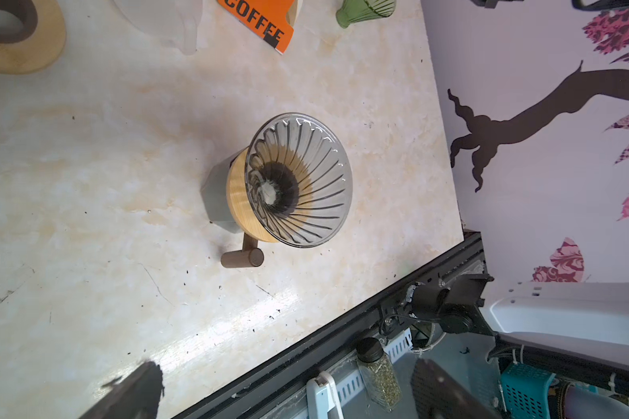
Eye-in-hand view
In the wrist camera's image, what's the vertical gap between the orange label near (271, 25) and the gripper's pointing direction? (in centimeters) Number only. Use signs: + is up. 15.8
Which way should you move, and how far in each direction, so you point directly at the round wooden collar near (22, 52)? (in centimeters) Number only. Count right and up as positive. (-24.0, 11.3)
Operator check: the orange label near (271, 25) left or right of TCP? left
